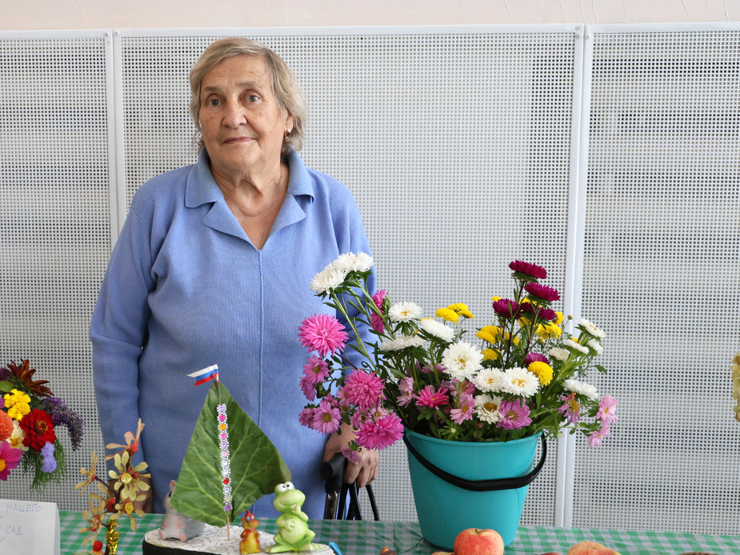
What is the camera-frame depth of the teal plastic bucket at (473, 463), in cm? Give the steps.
Edge pixels: (404, 434), (540, 435)
Real size parallel to the image plane ≈ 21.4 cm
Size in the image = √((540 − 404)² + (435 − 434)²) = 136 px
Focal length ≈ 710 px
Depth = focal length × real size ÷ size in the image = 710 × 21.4 ÷ 136 = 111.7 cm
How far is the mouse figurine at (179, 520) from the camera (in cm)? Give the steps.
Edge pixels: (175, 481), (176, 539)
Real size parallel to the image plane ≈ 8.7 cm
Size in the image = √((176 − 175)² + (539 − 481)²) = 58 px
Depth = focal length × real size ÷ size in the image = 710 × 8.7 ÷ 58 = 106.5 cm
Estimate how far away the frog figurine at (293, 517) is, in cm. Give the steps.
Edge pixels: (290, 481), (290, 551)
Real size parallel to the image plane ≈ 10.0 cm
Size in the image = 551 − 481 = 70 px
Depth = focal length × real size ÷ size in the image = 710 × 10.0 ÷ 70 = 101.4 cm
